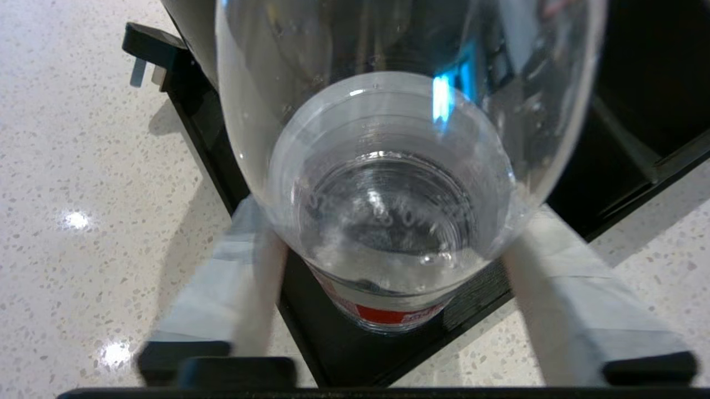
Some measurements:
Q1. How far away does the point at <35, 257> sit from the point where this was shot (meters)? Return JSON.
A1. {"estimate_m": 0.234}

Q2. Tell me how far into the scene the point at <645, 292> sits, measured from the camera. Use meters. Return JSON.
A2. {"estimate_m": 0.197}

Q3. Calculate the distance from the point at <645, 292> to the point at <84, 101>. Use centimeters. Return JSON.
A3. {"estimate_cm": 40.9}

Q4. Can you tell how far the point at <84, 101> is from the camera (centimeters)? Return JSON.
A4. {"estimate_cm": 28.6}

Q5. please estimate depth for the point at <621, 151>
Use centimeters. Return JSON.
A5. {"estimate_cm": 15.6}

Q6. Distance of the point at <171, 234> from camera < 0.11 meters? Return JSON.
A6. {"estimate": false}

